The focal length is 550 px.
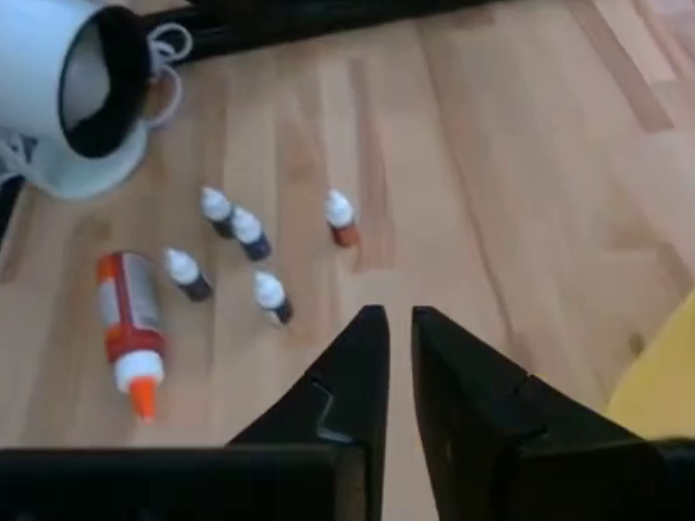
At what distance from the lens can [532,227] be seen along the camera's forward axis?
14.71 inches

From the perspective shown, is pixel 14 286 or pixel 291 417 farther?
pixel 14 286

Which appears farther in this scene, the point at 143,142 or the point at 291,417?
the point at 143,142

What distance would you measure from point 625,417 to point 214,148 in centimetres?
36.6

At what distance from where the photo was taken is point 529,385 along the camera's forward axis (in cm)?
7.3

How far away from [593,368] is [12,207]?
0.469 m

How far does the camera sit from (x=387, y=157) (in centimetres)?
43.2

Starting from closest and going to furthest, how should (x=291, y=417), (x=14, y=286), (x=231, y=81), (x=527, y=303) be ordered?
(x=291, y=417), (x=527, y=303), (x=14, y=286), (x=231, y=81)

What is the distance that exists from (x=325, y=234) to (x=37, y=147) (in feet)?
0.811

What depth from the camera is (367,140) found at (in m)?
0.446

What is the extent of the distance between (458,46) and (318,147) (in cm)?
16.8

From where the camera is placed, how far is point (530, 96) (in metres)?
0.444

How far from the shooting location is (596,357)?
318 mm

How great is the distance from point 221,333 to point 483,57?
1.072 feet

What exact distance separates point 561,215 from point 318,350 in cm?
18.9

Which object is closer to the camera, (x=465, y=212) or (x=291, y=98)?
(x=465, y=212)

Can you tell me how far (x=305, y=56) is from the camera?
1.714 ft

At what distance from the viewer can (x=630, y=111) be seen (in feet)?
1.367

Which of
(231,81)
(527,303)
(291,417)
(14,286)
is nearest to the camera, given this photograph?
(291,417)

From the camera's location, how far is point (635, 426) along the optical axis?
29.4 centimetres

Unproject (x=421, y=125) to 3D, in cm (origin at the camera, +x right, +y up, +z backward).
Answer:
(6.1, 11.1, -44.6)

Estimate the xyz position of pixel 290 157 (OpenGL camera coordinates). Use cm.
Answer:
(-4.7, 8.5, -45.0)

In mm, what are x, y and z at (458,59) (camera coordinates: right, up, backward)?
(100, 180, -483)
